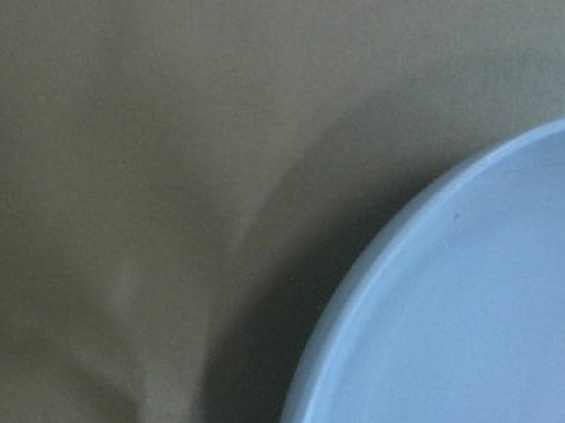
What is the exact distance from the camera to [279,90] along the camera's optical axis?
0.163m

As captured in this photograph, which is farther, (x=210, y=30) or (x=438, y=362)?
(x=438, y=362)

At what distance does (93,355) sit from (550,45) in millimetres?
158

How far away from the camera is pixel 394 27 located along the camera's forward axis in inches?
6.86

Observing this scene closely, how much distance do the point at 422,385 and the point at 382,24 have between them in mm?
105

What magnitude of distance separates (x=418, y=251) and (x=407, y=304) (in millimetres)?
16

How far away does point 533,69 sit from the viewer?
0.656 ft

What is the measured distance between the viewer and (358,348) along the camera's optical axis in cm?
18.2

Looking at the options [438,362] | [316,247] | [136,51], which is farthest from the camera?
[438,362]

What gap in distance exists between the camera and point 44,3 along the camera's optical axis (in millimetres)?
133

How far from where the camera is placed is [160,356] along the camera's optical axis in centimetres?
16.3

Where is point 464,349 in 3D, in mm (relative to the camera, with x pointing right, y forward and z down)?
(54, 204, 41)

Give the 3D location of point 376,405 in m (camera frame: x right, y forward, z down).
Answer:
(0.026, 0.192, 0.055)

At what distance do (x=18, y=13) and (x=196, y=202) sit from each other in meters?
0.059

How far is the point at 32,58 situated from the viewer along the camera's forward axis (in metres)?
0.134

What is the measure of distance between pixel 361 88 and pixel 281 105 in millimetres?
24

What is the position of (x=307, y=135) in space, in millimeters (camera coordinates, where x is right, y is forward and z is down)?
(6, 169, -20)

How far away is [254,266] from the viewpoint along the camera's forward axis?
17.0cm

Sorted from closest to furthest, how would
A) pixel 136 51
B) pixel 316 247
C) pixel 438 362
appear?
pixel 136 51, pixel 316 247, pixel 438 362

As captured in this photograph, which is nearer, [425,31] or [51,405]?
[51,405]

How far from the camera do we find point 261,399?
17.9cm

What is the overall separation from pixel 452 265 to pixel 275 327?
56 mm

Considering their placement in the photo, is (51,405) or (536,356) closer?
(51,405)
